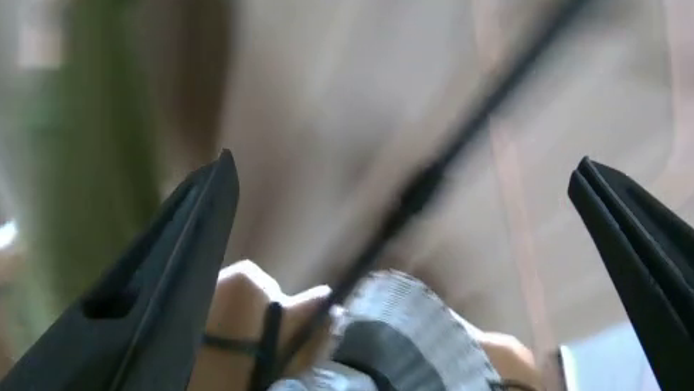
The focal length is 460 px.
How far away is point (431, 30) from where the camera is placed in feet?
1.682

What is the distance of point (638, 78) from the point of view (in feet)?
1.858

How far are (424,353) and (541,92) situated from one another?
0.488 meters

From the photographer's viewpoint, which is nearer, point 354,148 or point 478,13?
point 478,13

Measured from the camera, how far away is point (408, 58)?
1.801 ft

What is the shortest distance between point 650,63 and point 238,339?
0.915 meters

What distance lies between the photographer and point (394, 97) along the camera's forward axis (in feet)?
1.978

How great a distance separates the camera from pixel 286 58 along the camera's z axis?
1.858 feet

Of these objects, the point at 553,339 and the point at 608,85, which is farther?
the point at 553,339

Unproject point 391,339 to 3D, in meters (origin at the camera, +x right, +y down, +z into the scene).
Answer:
(0.084, 0.263, 0.835)

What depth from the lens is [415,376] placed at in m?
0.843

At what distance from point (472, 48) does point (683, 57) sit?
0.266 metres

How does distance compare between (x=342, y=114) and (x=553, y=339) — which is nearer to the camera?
(x=342, y=114)

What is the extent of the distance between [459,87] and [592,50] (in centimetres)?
16.3

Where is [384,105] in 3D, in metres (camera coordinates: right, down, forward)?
(0.053, -0.121, 0.617)

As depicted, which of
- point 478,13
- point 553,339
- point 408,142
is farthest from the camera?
point 553,339

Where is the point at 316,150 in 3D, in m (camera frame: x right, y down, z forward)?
(-0.044, -0.068, 0.714)

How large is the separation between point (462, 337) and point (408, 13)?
51.0cm

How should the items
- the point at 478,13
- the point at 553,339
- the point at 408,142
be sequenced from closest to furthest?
1. the point at 478,13
2. the point at 408,142
3. the point at 553,339

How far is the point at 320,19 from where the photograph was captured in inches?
20.18

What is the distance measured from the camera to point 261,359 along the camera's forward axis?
3.340 ft

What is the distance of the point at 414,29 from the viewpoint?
51.3 cm

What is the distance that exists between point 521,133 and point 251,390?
75.4 centimetres
